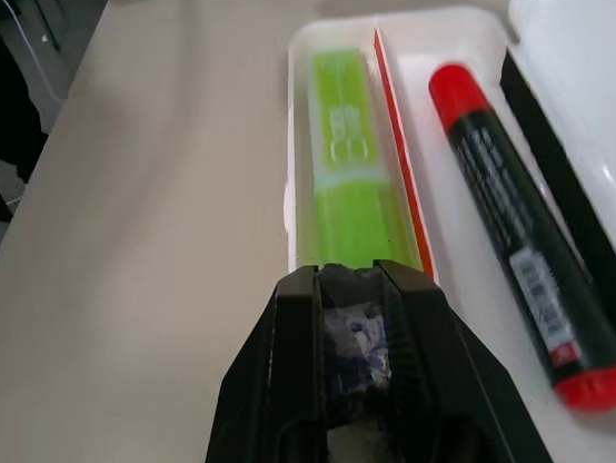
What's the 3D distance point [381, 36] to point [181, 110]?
Approx. 9.8 centimetres.
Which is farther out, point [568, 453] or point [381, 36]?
Point [381, 36].
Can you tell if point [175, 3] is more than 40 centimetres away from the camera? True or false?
False.
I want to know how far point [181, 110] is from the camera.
Approx. 20.9 centimetres.
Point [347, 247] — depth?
Approx. 13.1 centimetres.
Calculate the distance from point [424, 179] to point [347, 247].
Approx. 4.8 centimetres.
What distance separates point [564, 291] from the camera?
Approx. 11.5 centimetres.
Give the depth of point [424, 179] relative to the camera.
Approx. 16.0 centimetres.
